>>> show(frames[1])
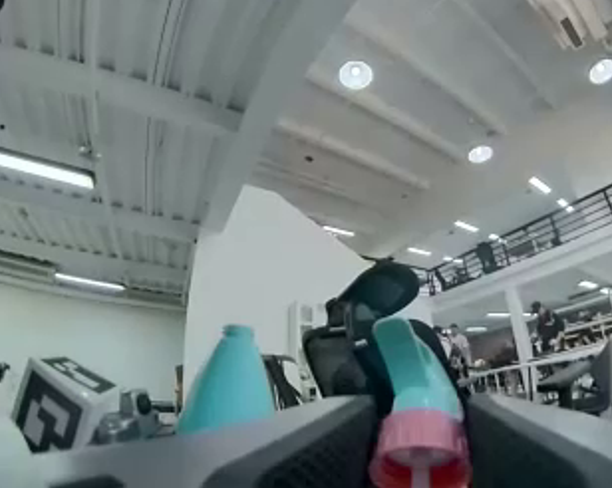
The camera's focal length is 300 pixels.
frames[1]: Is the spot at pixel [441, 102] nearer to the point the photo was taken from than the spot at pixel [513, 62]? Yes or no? no
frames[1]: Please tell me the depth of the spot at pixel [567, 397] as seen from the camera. 0.58 m
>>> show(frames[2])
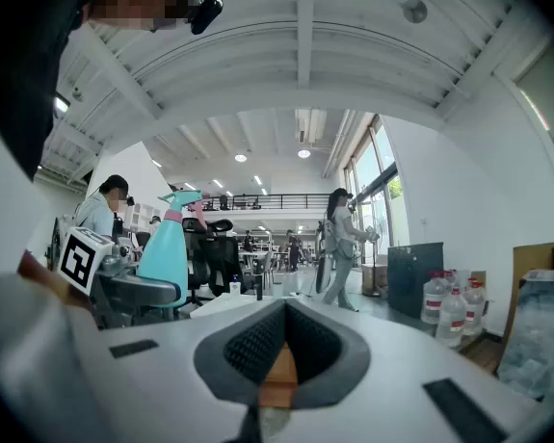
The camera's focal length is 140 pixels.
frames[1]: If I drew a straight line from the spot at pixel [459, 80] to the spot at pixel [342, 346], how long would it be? 5.38 m
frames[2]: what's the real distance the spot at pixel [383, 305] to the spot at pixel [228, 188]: 7.42 m
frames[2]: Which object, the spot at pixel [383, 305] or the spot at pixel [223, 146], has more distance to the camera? the spot at pixel [223, 146]
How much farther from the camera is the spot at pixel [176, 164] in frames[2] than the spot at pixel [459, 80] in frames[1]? 1.90 m
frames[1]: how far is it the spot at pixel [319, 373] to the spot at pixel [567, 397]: 1.02 m
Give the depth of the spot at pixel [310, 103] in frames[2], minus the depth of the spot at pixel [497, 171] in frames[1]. -4.16 m
